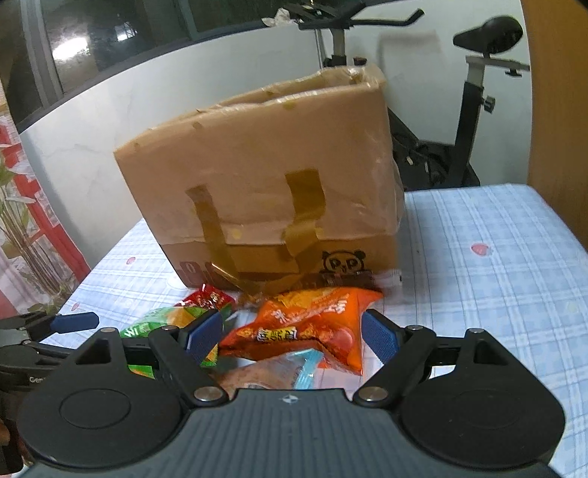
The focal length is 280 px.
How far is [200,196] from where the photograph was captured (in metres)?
0.272

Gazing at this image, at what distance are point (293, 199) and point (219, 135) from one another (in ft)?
0.282

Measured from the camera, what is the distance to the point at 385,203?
228 millimetres

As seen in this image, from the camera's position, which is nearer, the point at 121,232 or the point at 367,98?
the point at 367,98

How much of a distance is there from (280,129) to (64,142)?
45.58 inches

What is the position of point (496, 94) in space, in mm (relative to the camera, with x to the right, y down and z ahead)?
(797, -571, 771)

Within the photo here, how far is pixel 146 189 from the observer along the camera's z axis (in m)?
0.289

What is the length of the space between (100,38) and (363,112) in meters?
1.504

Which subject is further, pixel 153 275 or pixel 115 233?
pixel 115 233

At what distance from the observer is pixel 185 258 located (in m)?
0.349

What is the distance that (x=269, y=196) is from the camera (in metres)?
0.251

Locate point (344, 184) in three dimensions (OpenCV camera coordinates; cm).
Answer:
(4.1, -4.5, 22.6)

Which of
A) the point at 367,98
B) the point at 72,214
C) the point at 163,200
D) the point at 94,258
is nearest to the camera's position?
the point at 367,98

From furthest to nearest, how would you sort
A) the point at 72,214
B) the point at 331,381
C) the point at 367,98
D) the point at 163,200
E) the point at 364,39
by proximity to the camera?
1. the point at 364,39
2. the point at 72,214
3. the point at 163,200
4. the point at 331,381
5. the point at 367,98

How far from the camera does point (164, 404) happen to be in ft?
0.156

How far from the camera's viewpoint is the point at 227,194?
262 mm

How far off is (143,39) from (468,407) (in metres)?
1.626

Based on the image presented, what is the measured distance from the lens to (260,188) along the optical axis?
24.8cm

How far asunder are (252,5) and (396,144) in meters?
1.296

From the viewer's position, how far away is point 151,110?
1015 mm

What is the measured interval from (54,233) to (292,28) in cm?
154.5

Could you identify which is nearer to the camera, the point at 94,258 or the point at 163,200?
the point at 163,200

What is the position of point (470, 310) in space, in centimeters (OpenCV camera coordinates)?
(18.5, 7.4, 24.3)
